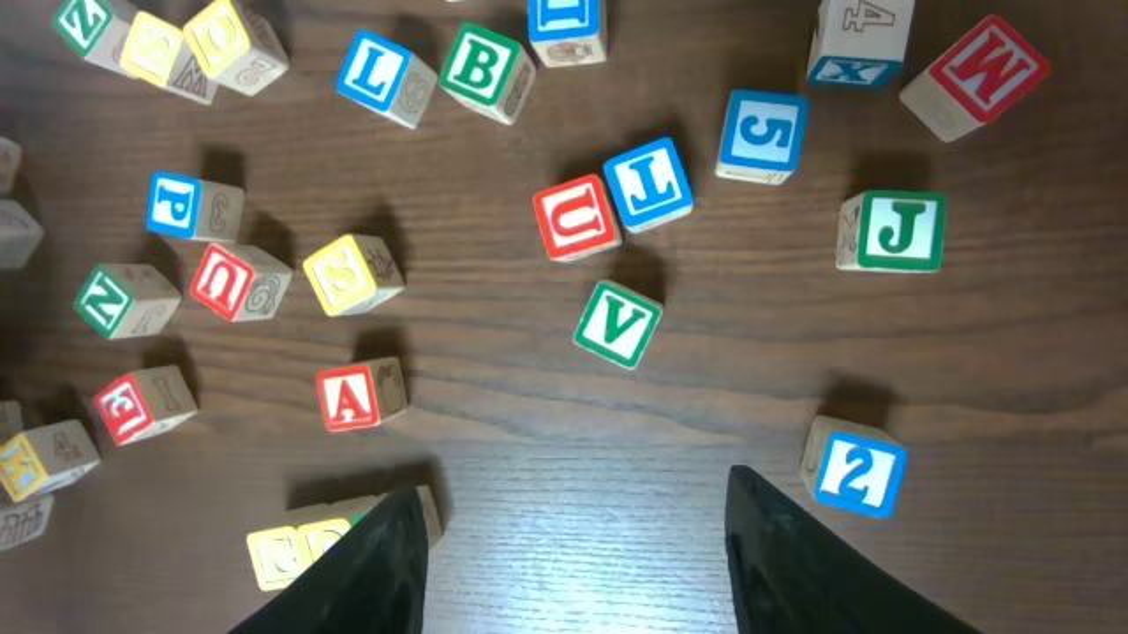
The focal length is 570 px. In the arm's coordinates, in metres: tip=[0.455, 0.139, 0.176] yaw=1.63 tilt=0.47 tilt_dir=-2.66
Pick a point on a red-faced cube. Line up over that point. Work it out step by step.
Red-faced cube: at (570, 205)
Where the gripper would land: (639, 387)
Error right in the picture ~ -0.027 m
Error up in the picture ~ 0.081 m
Picture right, in the arm's axes = (cos(yaw), sin(yaw)) = (cos(1.63), sin(1.63)) = (-0.059, 0.998)
Picture up, in the arm's axes = (-sin(yaw), cos(yaw)) = (-0.998, -0.059)
Move = error right * picture right + error up * picture up = -0.027 * (-0.059, 0.998) + 0.081 * (-0.998, -0.059) = (-0.079, -0.032) m
Target = tip + move = (0.455, 0.139) + (-0.079, -0.032) = (0.376, 0.107) m
Length of the move = sqrt((-0.079)**2 + (-0.032)**2) = 0.085 m
Lined up to begin with (within 0.02 m)? 0.085 >= 0.02, so no
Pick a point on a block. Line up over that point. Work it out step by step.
Block: at (993, 67)
Where the gripper would land: (639, 387)
Error right in the picture ~ 0.132 m
Error up in the picture ~ 0.126 m
Picture right, in the arm's axes = (cos(yaw), sin(yaw)) = (cos(1.63), sin(1.63)) = (-0.059, 0.998)
Picture up, in the arm's axes = (-sin(yaw), cos(yaw)) = (-0.998, -0.059)
Move = error right * picture right + error up * picture up = 0.132 * (-0.059, 0.998) + 0.126 * (-0.998, -0.059) = (-0.134, 0.124) m
Target = tip + move = (0.455, 0.139) + (-0.134, 0.124) = (0.321, 0.263) m
Length of the move = sqrt((-0.134)**2 + 0.124**2) = 0.183 m
Lined up to begin with (within 0.02 m)? 0.183 >= 0.02, so no
